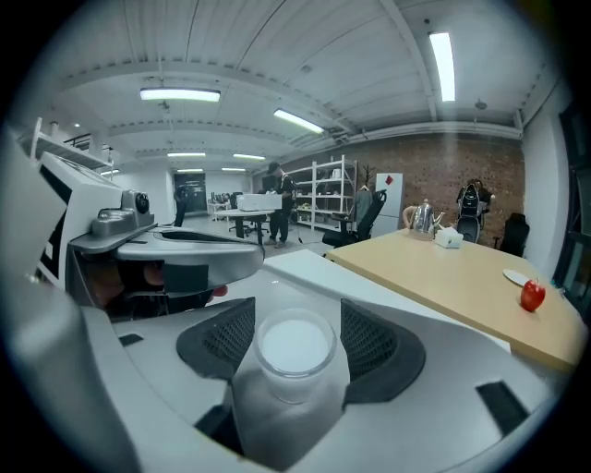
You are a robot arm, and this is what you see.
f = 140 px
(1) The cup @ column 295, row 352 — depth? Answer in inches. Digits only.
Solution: 5.5
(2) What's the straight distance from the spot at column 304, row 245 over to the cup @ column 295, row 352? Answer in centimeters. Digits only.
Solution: 270.3
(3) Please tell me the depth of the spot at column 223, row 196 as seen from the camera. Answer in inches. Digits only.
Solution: 208.0
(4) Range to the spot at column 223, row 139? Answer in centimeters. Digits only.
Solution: 349.8
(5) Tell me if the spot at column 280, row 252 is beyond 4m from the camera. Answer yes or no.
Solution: no
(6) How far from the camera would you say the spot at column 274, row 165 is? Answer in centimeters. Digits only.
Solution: 220.5
